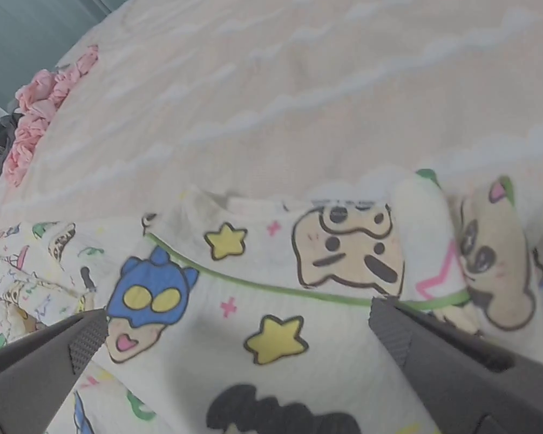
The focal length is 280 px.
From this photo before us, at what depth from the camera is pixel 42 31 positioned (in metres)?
1.15

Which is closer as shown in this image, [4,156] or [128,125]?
[128,125]

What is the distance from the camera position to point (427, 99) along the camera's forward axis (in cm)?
13.3

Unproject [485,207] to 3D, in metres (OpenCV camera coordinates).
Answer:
(0.089, -0.001, 0.103)

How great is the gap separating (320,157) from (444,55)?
0.10m

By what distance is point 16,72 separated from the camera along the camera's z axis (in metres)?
1.37

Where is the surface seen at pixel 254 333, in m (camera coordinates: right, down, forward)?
(-0.006, 0.047, 0.109)

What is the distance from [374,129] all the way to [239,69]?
141 millimetres

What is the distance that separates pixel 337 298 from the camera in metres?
0.11

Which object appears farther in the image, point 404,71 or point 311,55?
point 311,55

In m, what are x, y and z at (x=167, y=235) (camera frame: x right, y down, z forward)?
(-0.054, 0.011, 0.141)

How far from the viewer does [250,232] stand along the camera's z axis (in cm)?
14.2

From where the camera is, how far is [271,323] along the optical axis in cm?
11.1

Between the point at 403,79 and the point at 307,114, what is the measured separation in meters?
0.06

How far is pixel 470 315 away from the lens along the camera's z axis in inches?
3.42

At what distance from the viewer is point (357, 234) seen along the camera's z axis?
0.393 ft

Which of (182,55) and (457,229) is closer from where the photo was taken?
(457,229)

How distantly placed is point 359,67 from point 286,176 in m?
0.09

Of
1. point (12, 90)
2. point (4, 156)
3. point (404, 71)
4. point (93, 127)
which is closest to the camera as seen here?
point (404, 71)

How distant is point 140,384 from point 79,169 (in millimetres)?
292

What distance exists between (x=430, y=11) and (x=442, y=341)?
0.675ft

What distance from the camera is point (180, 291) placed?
12.1 cm

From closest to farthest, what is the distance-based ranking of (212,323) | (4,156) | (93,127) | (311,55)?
(212,323)
(311,55)
(93,127)
(4,156)
